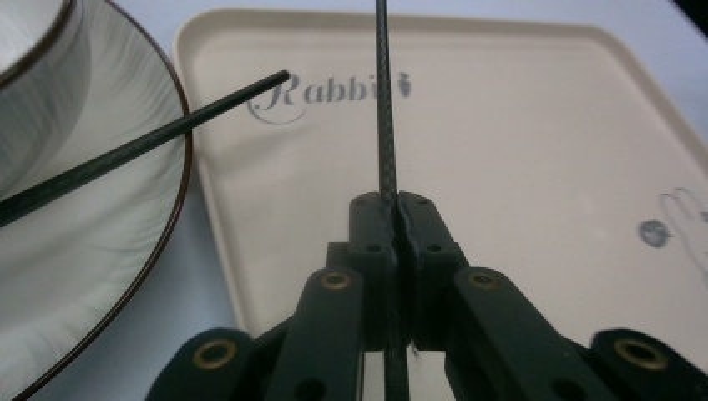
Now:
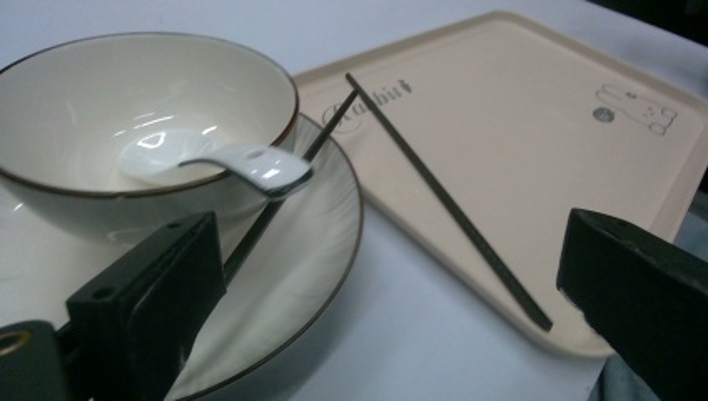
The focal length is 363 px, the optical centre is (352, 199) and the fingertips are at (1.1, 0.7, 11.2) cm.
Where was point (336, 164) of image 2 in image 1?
[172, 183]
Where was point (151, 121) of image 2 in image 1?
out of view
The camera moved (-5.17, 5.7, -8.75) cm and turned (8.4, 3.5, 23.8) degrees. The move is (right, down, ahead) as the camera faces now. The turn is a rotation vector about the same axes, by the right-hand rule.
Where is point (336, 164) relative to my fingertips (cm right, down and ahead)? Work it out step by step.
Match in image 1: (172, 183)
Lens distortion: small
Without the rotation = (172, 183) rotated by (-8.4, -3.5, -23.8) degrees = (161, 318)
Shift in x = 161 - 336 = -175 px
Pixels from centre = 161 - 352 = -191 px
Depth = (focal length * move right - pixels from centre * move ahead) / shift = (363 * (-5.17) - (-191) * (-8.75)) / (-175) = (-1876.71 - 1671.25) / (-175) = -3547.96 / (-175) = 20.3 cm
Right of the camera = (x - centre x) * depth / focal length = (336 - 352) * 20.3 / 363 = -0.9 cm
Down from the camera = (y - centre y) * depth / focal length = (164 - 199) * 20.3 / 363 = -2.0 cm
Offset = (right, down, depth) - fingertips = (-0.9, -2.0, 20.3) - (1.1, 0.7, 11.2) = (-2.0, -2.7, 9.1) cm
Is that point where the fingertips would close? no
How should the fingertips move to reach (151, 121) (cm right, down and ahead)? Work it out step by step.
Match in image 1: out of view, so can't triangulate
Depth by eye ~ 18.5 cm
Right of the camera ~ -10.4 cm
Down from the camera ~ -4.1 cm
Offset = (right, down, depth) - fingertips = (-10.4, -4.1, 18.5) - (1.1, 0.7, 11.2) = (-11.5, -4.8, 7.3) cm
Is that point where the fingertips would close? no
